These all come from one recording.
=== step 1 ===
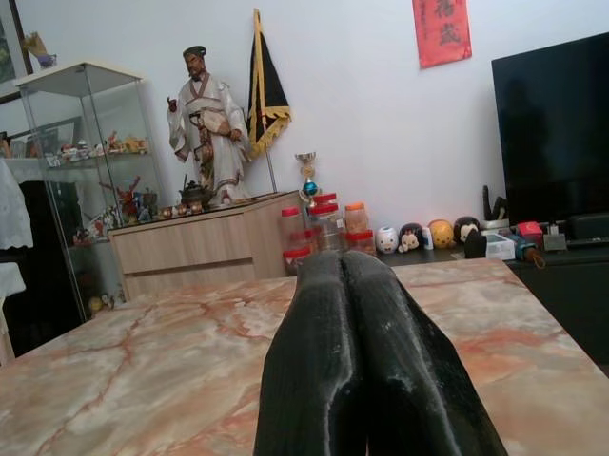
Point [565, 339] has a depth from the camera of 429 mm.
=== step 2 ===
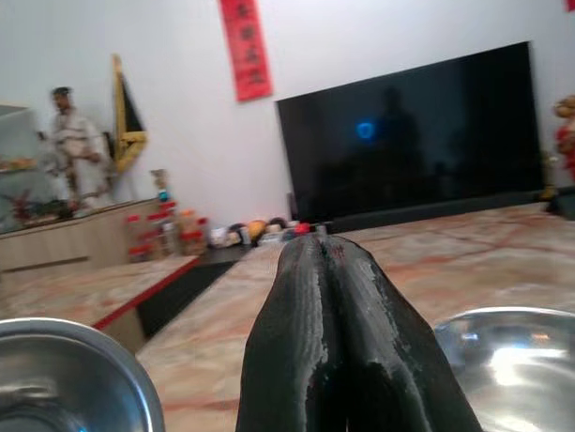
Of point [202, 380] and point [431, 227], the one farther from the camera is point [431, 227].
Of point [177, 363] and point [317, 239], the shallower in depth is point [317, 239].
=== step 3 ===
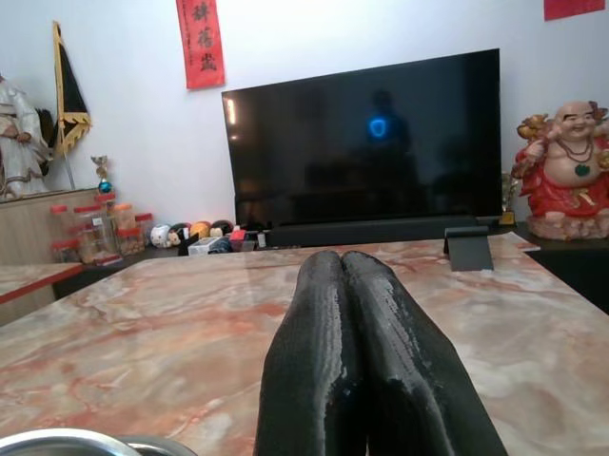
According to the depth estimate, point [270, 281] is 693 mm from the camera.
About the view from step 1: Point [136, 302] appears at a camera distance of 938 mm.
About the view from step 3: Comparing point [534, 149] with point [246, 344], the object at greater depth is point [534, 149].
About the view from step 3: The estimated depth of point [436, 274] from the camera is 629 mm.
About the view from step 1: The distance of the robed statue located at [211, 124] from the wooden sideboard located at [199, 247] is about 526 mm.
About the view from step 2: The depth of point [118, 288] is 950 mm.
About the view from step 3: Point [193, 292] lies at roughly 680 mm from the camera.
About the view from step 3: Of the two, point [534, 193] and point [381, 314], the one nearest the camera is point [381, 314].
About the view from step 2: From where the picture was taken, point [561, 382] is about 298 mm away.
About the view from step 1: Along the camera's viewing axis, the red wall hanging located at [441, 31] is 1507 mm out.
